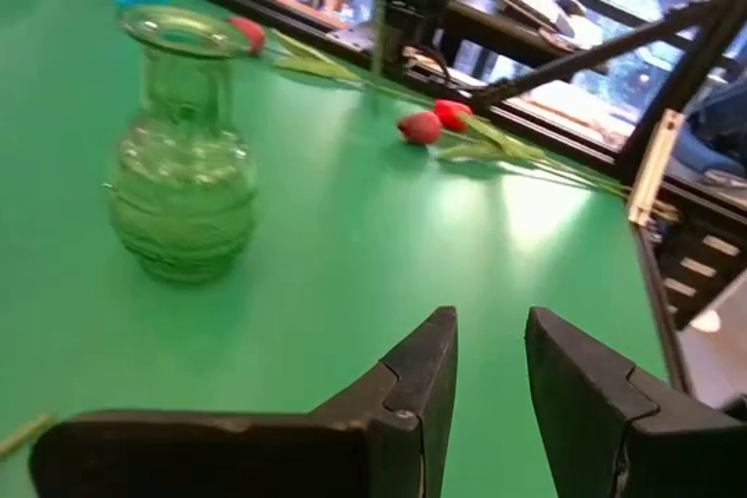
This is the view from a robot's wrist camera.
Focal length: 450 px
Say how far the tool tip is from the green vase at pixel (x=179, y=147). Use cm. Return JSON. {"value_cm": 18.2}
